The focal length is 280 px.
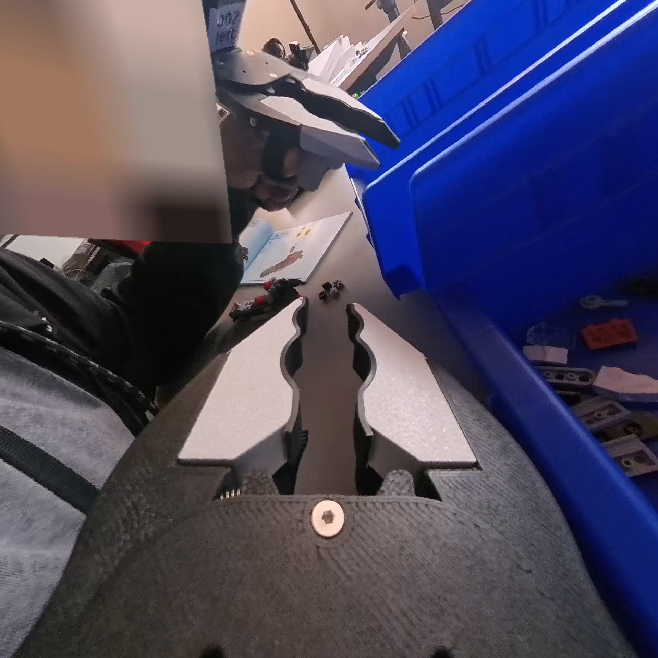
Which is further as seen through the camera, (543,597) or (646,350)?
(646,350)

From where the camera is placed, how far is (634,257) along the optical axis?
0.419 feet

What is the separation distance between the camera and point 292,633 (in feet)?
0.127

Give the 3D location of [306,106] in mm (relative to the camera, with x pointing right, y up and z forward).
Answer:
(-20, 198, 245)

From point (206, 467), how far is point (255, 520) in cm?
1.9

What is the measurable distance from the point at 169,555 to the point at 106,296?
0.381m

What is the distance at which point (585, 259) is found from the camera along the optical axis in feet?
0.417

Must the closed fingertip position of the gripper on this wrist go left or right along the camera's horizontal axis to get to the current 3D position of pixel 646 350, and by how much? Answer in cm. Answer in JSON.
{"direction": "right", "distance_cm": 13.4}

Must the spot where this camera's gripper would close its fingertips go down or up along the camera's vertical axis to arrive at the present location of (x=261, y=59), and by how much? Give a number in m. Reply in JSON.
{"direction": "up", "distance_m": 0.220}

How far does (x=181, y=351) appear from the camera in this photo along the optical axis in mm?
364

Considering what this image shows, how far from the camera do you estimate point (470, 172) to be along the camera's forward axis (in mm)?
104

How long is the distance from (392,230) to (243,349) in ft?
0.326

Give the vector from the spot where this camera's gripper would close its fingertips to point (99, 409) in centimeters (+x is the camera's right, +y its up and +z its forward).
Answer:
(-20.2, -8.6, 9.3)

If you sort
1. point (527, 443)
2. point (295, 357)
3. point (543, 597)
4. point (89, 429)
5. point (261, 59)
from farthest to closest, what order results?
point (261, 59) > point (89, 429) > point (295, 357) > point (527, 443) > point (543, 597)

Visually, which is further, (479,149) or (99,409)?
(99,409)

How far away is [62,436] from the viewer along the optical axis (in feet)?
0.647

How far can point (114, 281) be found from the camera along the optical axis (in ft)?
5.102

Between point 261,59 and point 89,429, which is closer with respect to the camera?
point 89,429

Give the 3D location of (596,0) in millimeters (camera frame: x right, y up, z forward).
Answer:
(218, 267, 225)

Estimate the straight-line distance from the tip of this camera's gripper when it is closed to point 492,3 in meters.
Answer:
0.297

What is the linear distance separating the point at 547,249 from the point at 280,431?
0.450 feet

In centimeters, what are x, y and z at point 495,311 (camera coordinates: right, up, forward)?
(8.6, 0.9, 14.3)

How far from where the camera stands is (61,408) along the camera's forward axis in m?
0.214

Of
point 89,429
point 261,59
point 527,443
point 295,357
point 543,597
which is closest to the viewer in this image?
point 543,597

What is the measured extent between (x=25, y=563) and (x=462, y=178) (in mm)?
270

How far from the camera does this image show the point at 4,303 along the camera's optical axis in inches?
9.09

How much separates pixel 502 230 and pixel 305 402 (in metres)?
0.170
